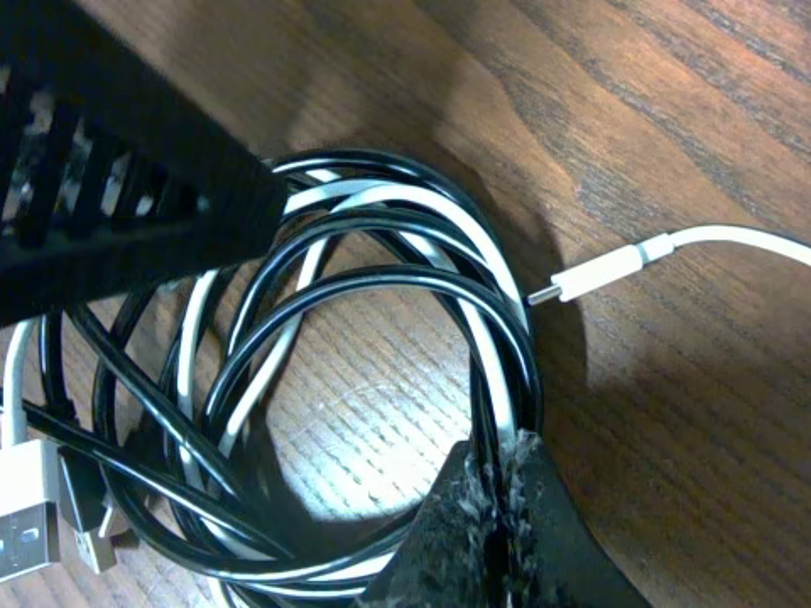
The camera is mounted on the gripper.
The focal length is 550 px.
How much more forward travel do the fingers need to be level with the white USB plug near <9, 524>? 0.6 in.
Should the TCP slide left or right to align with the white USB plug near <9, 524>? Left.
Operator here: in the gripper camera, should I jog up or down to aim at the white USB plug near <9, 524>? Down.
